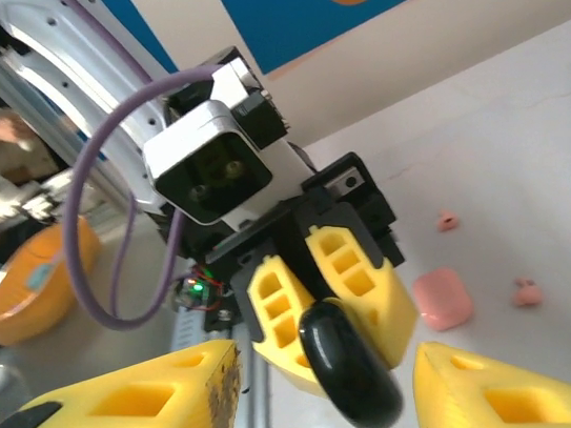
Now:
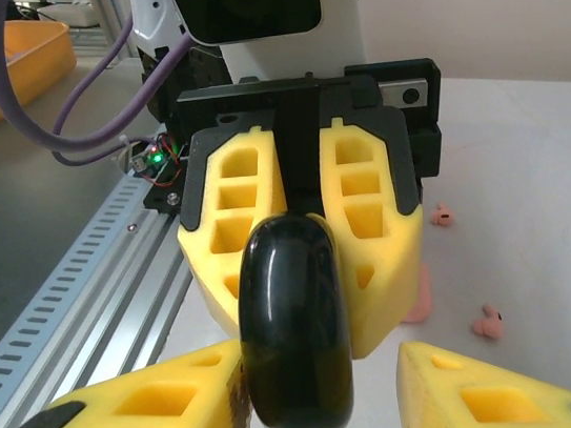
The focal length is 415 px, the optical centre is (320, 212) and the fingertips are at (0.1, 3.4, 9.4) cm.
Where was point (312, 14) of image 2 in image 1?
[266, 174]
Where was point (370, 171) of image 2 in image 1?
[348, 251]
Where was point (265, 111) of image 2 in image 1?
[266, 241]
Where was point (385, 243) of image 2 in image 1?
[376, 291]
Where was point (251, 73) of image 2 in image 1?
[244, 218]
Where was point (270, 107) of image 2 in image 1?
[268, 237]
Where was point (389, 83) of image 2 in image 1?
[333, 181]
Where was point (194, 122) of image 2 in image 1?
[224, 269]
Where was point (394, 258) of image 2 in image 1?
[386, 297]
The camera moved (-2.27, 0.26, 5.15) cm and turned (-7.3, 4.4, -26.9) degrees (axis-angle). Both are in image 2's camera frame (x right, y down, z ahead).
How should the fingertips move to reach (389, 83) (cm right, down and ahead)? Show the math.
In image 1: (333, 181)
Lens distortion: small
With the camera's turn undone = (333, 181) rotated by (7.3, -4.4, 26.9) degrees = (327, 131)
Disparity in x = 327 - 389 = -62 px
Pixels from centre = 327 - 320 = 7 px
Depth = (focal length * move right - pixels from centre * move ahead) / disparity = (415 * (-2.27) - 7 * 5.15) / (-62) = (-942.05 - 36.05) / (-62) = -978.1 / (-62) = 15.8 cm
Right of the camera = (x - centre x) * depth / focal length = (389 - 320) * 15.8 / 415 = 2.6 cm
Down from the camera = (y - centre y) * depth / focal length = (83 - 212) * 15.8 / 415 = -4.9 cm
Offset = (right, down, depth) - fingertips = (2.6, -4.9, 15.8) - (0.1, 3.4, 9.4) = (2.5, -8.3, 6.4) cm
If I closed now, would that point be between the fingertips? no
